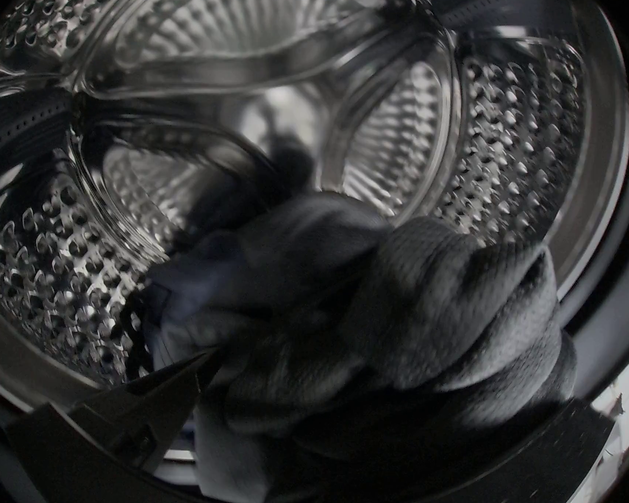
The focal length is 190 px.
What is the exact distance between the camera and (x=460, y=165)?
0.229 meters

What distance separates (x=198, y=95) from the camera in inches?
4.95

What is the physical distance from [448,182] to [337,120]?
0.675 ft

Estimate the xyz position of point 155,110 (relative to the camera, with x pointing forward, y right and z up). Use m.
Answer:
(0.126, -0.158, 0.143)

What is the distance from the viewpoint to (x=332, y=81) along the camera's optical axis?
0.470ft

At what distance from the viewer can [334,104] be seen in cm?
16.1

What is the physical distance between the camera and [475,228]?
8.55 inches

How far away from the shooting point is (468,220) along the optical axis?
0.751 feet

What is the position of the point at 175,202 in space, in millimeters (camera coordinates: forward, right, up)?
(192, -167, 60)

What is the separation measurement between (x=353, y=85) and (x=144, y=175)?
246mm

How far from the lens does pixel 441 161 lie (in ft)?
0.828

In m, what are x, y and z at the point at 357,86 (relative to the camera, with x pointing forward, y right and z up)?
(0.153, 0.045, 0.166)

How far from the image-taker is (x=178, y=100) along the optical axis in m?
0.125

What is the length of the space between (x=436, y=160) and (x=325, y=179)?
20.3 cm

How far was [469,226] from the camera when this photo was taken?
0.228 meters
